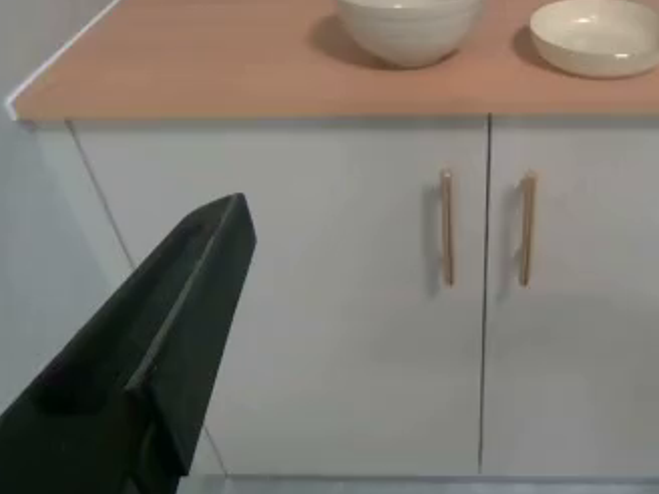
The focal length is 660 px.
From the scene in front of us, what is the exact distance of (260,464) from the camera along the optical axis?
3.350 feet

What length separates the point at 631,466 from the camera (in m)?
0.919

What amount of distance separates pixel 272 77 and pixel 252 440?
0.578 meters

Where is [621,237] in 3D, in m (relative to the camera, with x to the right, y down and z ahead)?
(0.301, -0.009, 0.634)

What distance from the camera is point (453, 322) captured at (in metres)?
0.755

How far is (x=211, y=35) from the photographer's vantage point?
684 millimetres

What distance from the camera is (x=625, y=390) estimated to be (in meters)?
0.795

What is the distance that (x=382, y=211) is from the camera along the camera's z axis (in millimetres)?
654

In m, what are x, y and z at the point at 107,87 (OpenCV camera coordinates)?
(-0.187, -0.139, 0.606)

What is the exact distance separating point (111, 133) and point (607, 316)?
549 mm

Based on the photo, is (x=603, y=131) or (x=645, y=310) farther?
(x=645, y=310)

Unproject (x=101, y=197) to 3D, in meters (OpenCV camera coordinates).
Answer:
(-0.216, -0.048, 0.686)

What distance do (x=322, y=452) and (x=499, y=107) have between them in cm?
63.2

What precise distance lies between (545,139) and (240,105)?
0.883ft

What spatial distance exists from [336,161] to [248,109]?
3.76 inches

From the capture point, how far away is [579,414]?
2.760ft

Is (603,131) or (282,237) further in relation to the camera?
(282,237)

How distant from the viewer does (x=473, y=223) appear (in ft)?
2.140

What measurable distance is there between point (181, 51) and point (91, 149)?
12.4 cm

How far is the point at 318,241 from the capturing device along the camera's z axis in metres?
0.694

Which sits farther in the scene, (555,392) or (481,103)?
(555,392)
